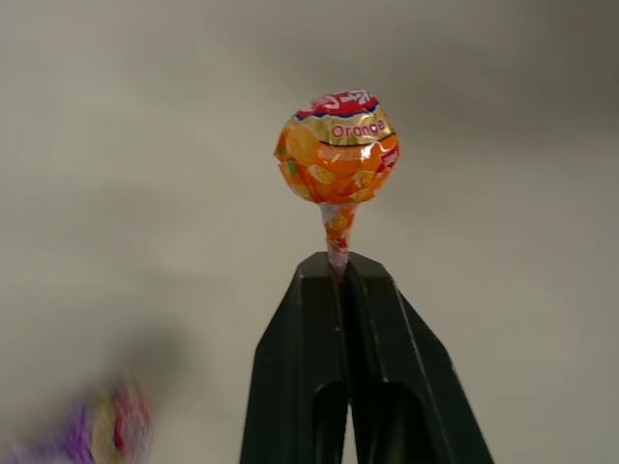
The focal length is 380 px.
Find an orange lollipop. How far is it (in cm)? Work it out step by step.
Pixel: (338, 150)
Edge pixels: (305, 198), (398, 148)
Span in the image = sqrt((398 - 305)^2 + (198 - 148)^2) = 106 px
Actual span ≈ 2.3 cm
Depth = focal length * actual span / span in the image = 380 * 2.3 / 106 = 8.2 cm
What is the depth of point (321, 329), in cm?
6.5
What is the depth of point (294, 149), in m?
0.08
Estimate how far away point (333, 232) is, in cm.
8.8
